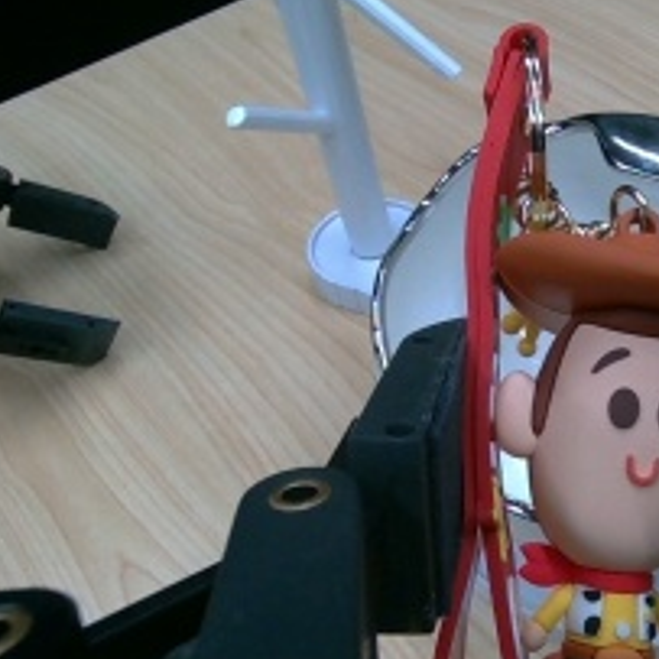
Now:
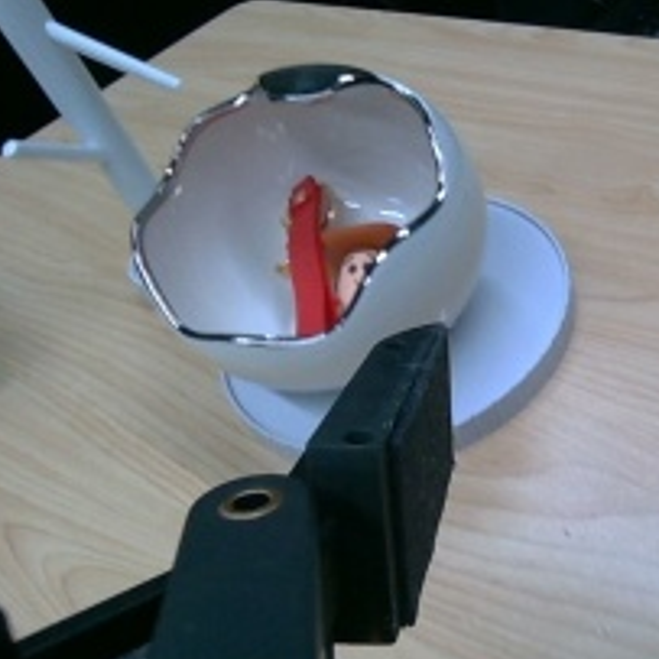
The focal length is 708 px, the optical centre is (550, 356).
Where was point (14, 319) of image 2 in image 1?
[161, 262]
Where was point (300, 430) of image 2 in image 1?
hidden
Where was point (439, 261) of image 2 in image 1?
out of view
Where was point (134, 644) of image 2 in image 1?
on the gripper
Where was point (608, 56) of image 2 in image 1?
out of view
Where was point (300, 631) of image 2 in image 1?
on the gripper
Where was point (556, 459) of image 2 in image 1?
out of view
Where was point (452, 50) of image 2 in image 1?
out of view
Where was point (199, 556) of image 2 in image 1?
on the gripper
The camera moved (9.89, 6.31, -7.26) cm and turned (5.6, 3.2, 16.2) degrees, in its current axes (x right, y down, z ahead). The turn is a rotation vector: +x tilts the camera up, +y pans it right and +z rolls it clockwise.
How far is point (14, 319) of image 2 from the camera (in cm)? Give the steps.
Same point in image 1: (161, 262)
Lens distortion: small
With the camera's turn undone = (161, 262) rotated by (-5.6, -3.2, -16.2) degrees = (107, 450)
Disparity in y = 450 - 319 = 131 px
Pixels from centre = 450 - 356 = 94 px
Depth = (focal length × move down - pixels from centre × move ahead) / disparity = (708 × 6.31 - 94 × (-7.26)) / 131 = (4467.48 - (-682.44)) / 131 = 5149.92 / 131 = 39.3 cm
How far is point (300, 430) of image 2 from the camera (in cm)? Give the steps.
Same point in image 1: hidden, so can't triangulate
Depth ≈ 29.5 cm
